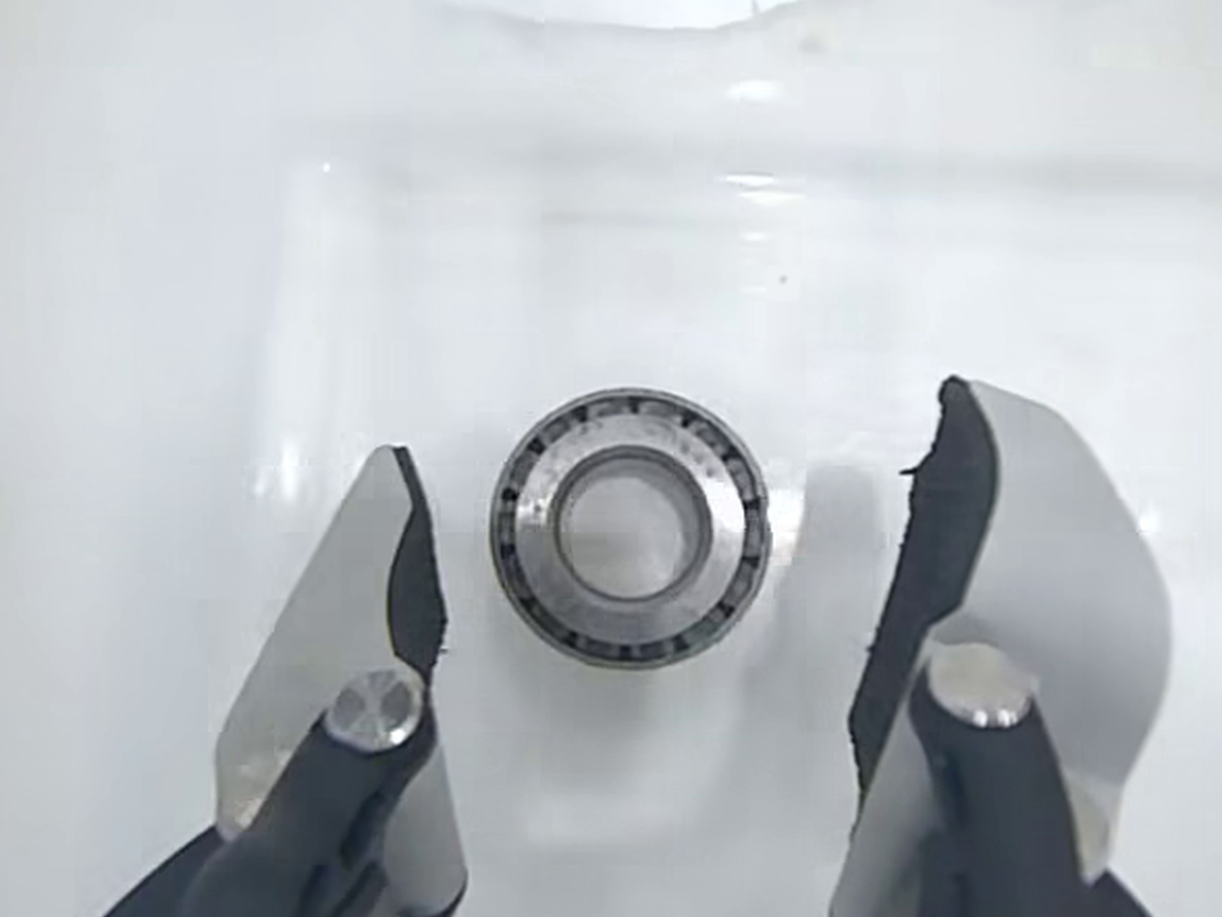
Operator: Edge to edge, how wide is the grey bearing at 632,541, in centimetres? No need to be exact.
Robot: approximately 4 centimetres
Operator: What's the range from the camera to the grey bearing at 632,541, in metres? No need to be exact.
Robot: approximately 0.14 metres
